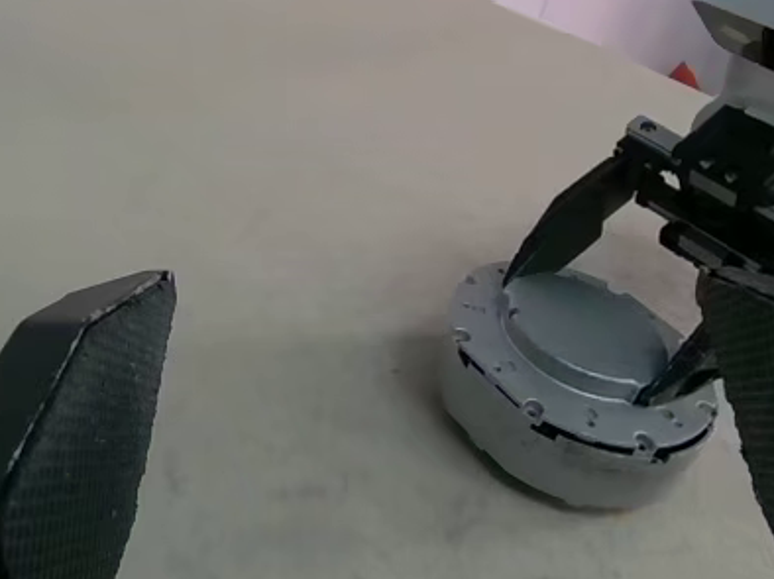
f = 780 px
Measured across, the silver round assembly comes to 8.5cm.
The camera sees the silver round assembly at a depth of 24.7cm.
